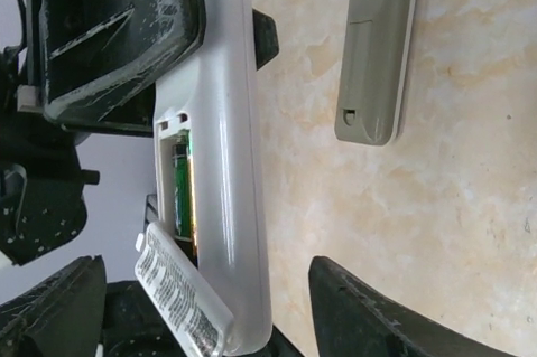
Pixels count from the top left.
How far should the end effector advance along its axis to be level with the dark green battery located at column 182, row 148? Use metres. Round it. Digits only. 0.04
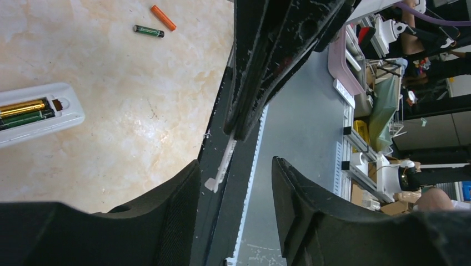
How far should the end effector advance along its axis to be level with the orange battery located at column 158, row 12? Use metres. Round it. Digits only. 0.29
